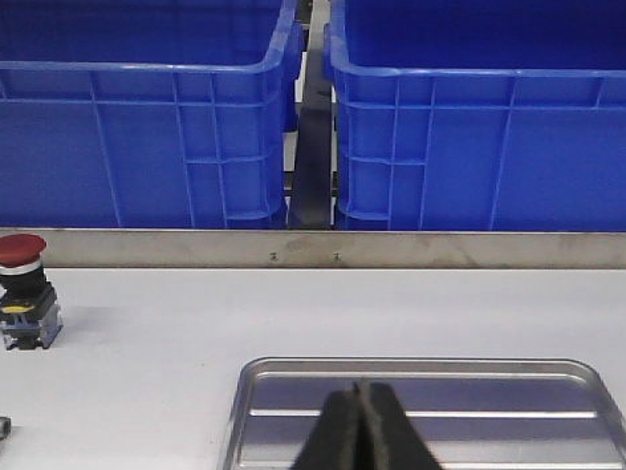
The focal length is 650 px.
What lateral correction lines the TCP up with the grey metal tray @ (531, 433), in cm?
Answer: 10.4 to the right
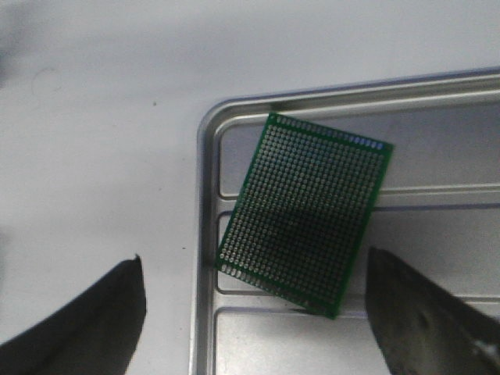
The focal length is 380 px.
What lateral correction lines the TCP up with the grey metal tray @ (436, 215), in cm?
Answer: 7.7 to the right
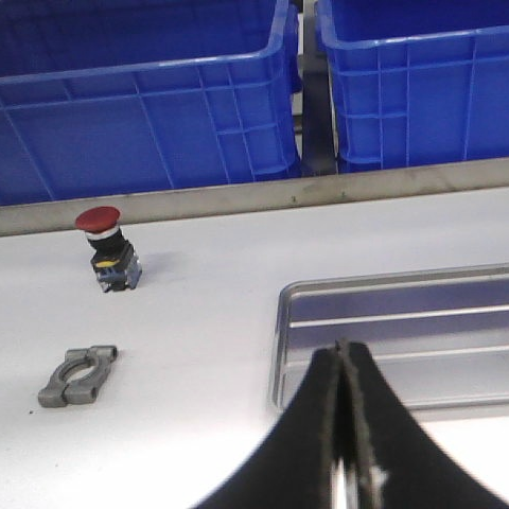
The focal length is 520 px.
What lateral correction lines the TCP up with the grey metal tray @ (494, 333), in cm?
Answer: 11.9 to the right
